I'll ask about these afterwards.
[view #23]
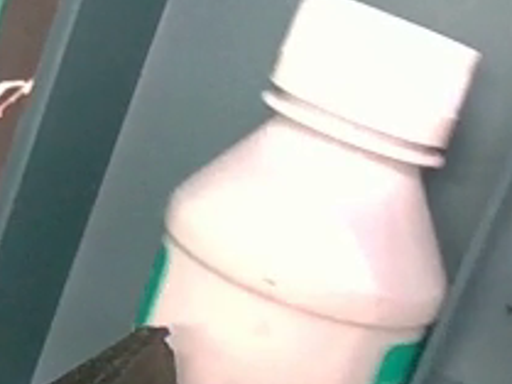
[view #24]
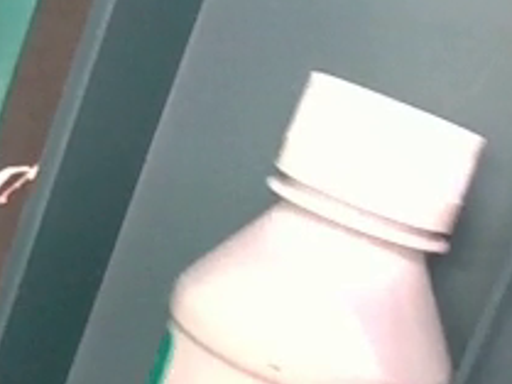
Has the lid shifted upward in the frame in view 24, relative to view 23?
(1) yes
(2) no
2
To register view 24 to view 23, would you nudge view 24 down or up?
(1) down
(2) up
2
